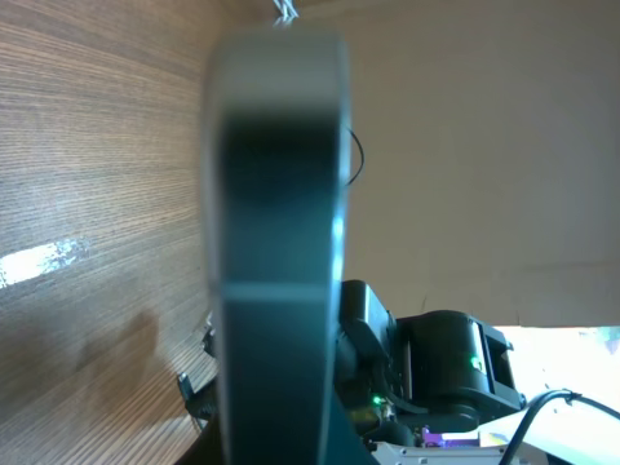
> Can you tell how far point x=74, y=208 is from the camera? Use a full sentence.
Point x=74, y=208 appears at a camera distance of 28.9 centimetres.
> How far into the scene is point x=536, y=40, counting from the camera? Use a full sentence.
Point x=536, y=40 appears at a camera distance of 83.6 centimetres.
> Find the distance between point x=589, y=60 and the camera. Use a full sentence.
The estimated depth of point x=589, y=60 from the camera is 82.8 centimetres.
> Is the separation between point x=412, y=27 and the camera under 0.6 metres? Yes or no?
No
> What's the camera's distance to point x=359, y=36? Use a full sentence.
The estimated depth of point x=359, y=36 from the camera is 90.2 centimetres.
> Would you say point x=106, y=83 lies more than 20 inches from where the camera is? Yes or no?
No
